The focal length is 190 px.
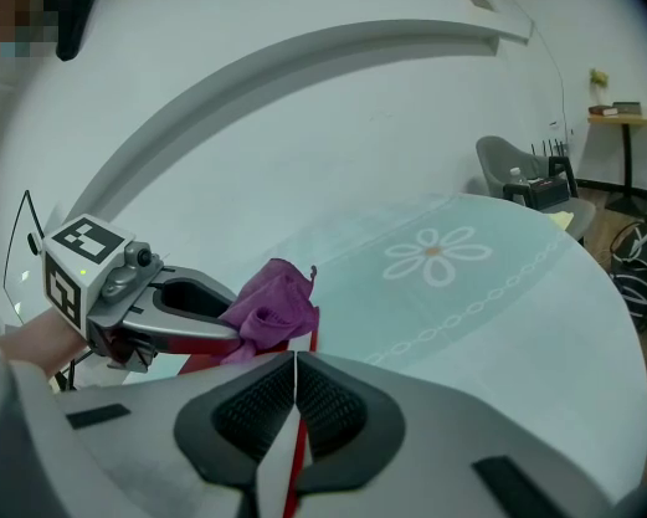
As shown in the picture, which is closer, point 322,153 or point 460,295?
point 460,295

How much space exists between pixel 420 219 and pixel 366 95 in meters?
0.730

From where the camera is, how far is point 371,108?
28.00 inches

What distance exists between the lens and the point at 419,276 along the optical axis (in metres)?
0.230

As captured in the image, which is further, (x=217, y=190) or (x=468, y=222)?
(x=217, y=190)

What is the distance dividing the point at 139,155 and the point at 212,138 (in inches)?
14.68

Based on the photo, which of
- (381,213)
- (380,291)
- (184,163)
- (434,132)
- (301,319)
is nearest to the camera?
(301,319)

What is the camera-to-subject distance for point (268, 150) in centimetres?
68.8

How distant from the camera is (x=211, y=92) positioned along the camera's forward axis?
51.4 centimetres

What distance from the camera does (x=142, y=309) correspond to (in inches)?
4.34

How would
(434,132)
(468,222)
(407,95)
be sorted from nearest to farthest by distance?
(468,222) < (407,95) < (434,132)

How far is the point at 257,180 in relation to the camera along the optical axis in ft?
2.358

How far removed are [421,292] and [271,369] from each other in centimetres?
18.4

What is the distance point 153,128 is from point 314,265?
33.11 inches

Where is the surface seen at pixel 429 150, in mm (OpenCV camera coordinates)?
(548, -540, 826)

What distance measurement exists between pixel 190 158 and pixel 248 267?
1.788 ft

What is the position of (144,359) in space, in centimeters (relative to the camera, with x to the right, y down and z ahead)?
(-18.5, 11.0, 13.2)

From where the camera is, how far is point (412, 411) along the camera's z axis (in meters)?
0.048

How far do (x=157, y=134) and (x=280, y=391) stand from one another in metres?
0.998

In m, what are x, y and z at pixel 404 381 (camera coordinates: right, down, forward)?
(0.036, 0.052, 0.071)

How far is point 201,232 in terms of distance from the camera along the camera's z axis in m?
0.734

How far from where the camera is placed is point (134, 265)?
122mm

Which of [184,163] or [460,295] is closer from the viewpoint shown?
[460,295]
